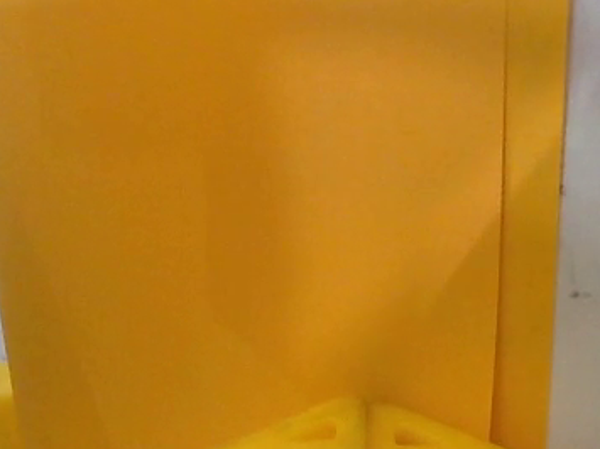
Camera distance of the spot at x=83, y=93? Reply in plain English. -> The depth is 104 mm.
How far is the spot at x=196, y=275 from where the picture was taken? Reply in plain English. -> I'd say 108 mm.
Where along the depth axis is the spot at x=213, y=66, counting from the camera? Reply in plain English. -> About 96 mm.
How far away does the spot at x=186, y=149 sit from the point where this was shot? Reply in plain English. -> The spot at x=186, y=149 sits about 102 mm away.
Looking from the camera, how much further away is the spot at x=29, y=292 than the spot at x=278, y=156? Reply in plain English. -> Depth difference is 25 mm.
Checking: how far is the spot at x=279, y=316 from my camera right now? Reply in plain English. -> Somewhere near 100 mm.
